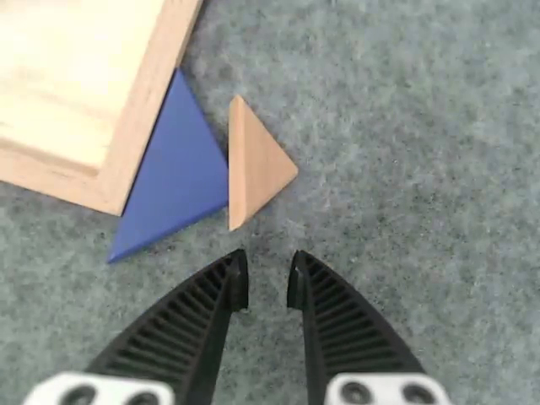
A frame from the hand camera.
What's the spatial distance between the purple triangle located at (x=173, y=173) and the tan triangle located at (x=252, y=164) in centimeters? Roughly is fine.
3

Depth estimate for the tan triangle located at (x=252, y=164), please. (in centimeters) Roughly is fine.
13

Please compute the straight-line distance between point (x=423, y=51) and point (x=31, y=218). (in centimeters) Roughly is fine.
15

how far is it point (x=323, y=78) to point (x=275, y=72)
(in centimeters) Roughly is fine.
2

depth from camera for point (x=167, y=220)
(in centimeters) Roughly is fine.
13

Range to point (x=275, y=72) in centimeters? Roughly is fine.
14

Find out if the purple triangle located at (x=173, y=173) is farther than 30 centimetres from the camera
No.

